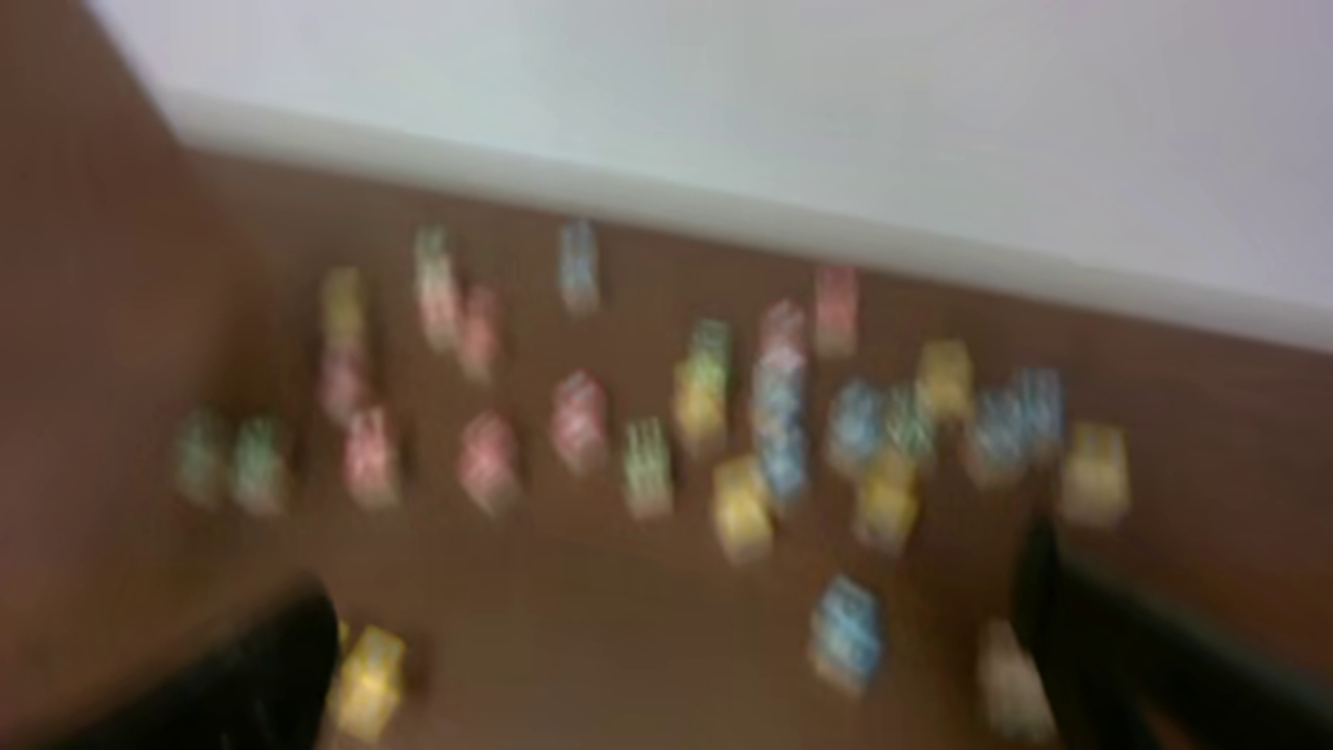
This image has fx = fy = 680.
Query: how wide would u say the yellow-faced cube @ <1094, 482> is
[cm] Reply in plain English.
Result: The yellow-faced cube @ <1094, 482> measures 4.3 cm across.
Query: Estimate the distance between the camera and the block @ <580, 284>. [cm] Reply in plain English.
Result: The distance between the lens and the block @ <580, 284> is 61.2 cm.
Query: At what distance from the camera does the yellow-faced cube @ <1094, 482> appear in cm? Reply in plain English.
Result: From where the picture was taken, the yellow-faced cube @ <1094, 482> is about 47.2 cm away.
